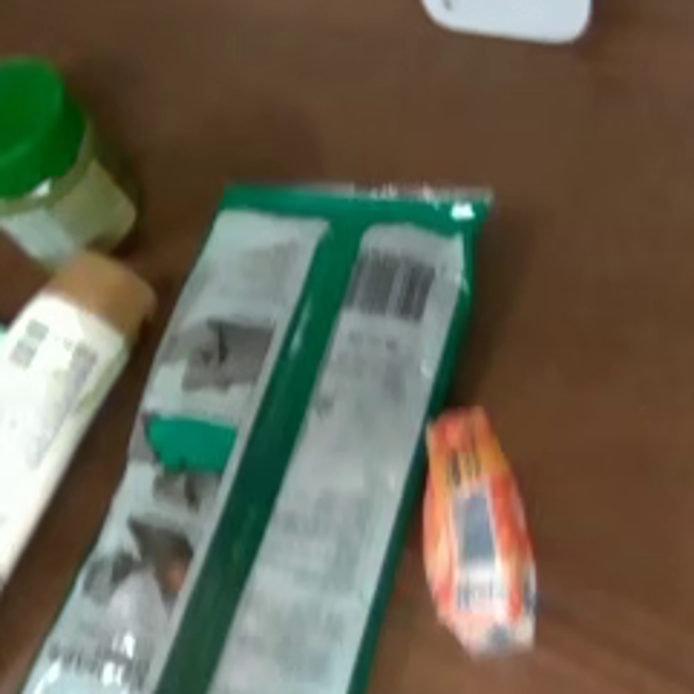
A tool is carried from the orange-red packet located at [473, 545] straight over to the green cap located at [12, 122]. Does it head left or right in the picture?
Left.

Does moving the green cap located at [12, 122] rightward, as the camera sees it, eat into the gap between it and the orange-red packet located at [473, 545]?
Yes.

